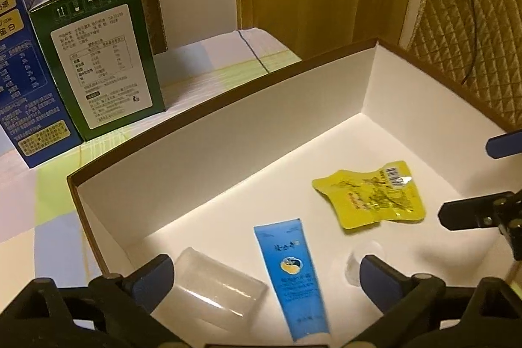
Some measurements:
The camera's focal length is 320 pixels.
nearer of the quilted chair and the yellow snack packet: The yellow snack packet
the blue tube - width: 4 centimetres
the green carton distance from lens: 30 centimetres
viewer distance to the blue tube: 26 centimetres
